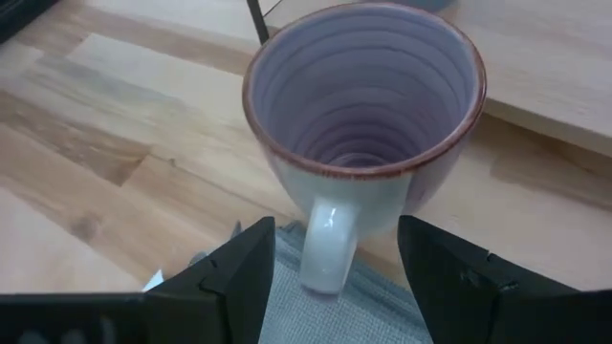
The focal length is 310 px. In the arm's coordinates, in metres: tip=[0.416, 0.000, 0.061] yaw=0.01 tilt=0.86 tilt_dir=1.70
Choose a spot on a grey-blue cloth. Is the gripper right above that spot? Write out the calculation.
Grey-blue cloth: at (373, 315)
Going straight down, the gripper lands at: (337, 226)
Gap right in the picture ≈ 0.013 m
Gap up in the picture ≈ -0.025 m
Picture right, in the arm's axes = (cos(yaw), sin(yaw)) = (cos(0.01), sin(0.01)) = (1.000, 0.010)
Picture up, in the arm's axes = (-sin(yaw), cos(yaw)) = (-0.010, 1.000)
Move = gap right · picture right + gap up · picture up = 0.013 · (1.000, 0.010) + (-0.025) · (-0.010, 1.000) = (0.013, -0.025) m
Goal = tip + move = (0.416, 0.000) + (0.013, -0.025) = (0.429, -0.025) m
Length of the move = √(0.013² + (-0.025)²) = 0.028 m
Lined up (within 0.02 m)? 0.028 ≥ 0.02, so no
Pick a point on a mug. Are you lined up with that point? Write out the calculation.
Mug: at (364, 87)
Going straight down, the gripper lands at: (337, 226)
Gap right in the picture ≈ 0.017 m
Gap up in the picture ≈ 0.077 m
Picture right, in the arm's axes = (cos(yaw), sin(yaw)) = (cos(0.01), sin(0.01)) = (1.000, 0.010)
Picture up, in the arm's axes = (-sin(yaw), cos(yaw)) = (-0.010, 1.000)
Move = gap right · picture right + gap up · picture up = 0.017 · (1.000, 0.010) + 0.077 · (-0.010, 1.000) = (0.016, 0.077) m
Goal = tip + move = (0.416, 0.000) + (0.016, 0.077) = (0.432, 0.077) m
Length of the move = √(0.016² + 0.077²) = 0.079 m
Lined up (within 0.02 m)? 0.079 ≥ 0.02, so no
